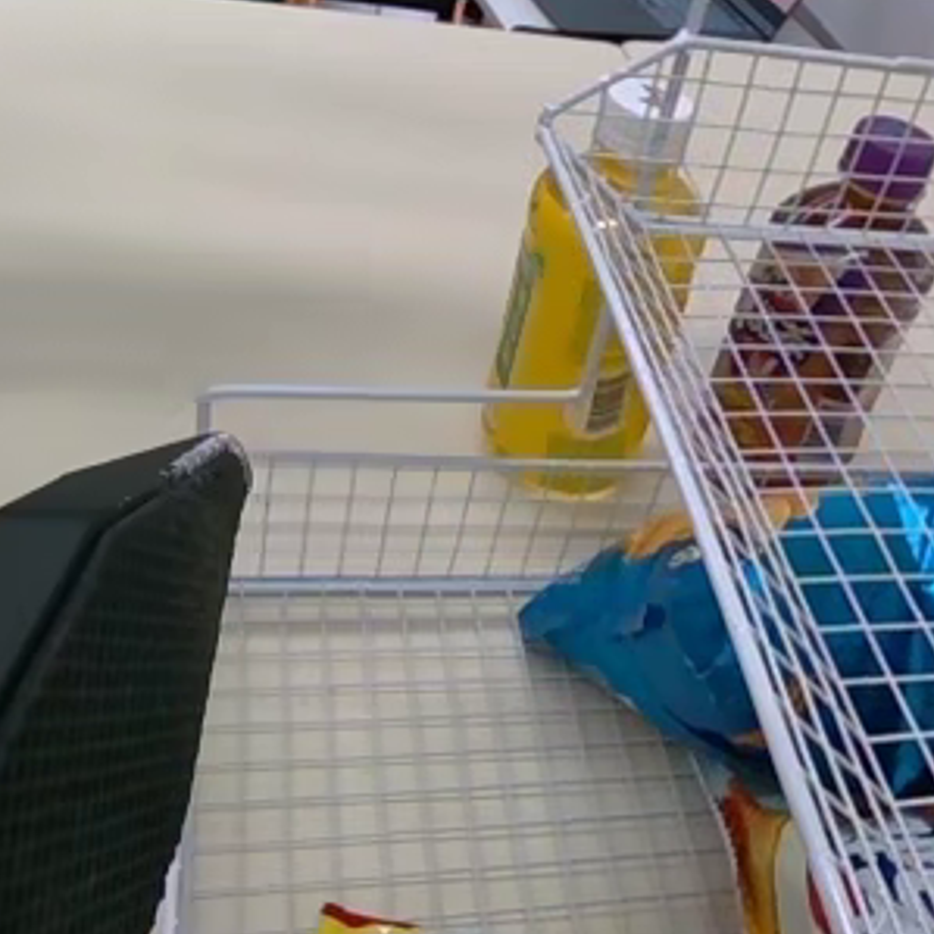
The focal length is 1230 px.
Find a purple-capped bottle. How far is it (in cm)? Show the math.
Pixel: (823, 313)
Endpoints: (753, 266), (901, 334)
Size in pixels = sqrt((901 - 753)^2 + (334 - 266)^2) = 163 px
True size ≈ 5.5 cm
Depth = focal length * true size / size in pixels = 1230 * 5.5 / 163 = 41.5 cm
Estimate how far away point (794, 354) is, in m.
0.41
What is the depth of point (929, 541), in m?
0.31
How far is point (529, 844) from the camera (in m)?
0.33
